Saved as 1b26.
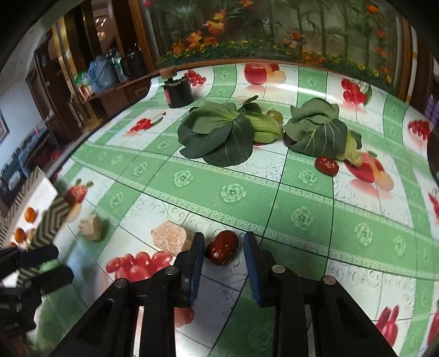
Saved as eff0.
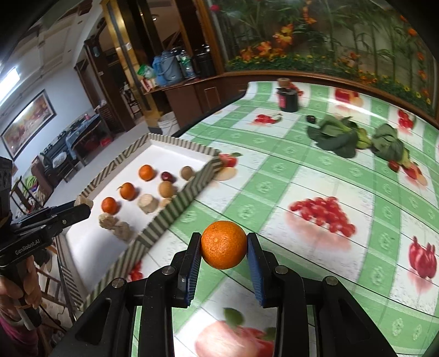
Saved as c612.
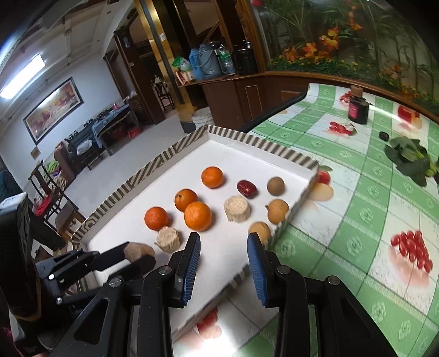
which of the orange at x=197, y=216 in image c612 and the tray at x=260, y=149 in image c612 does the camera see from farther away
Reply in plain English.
The tray is the more distant one.
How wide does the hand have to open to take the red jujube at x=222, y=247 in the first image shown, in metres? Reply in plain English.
Approximately 0.026 metres.
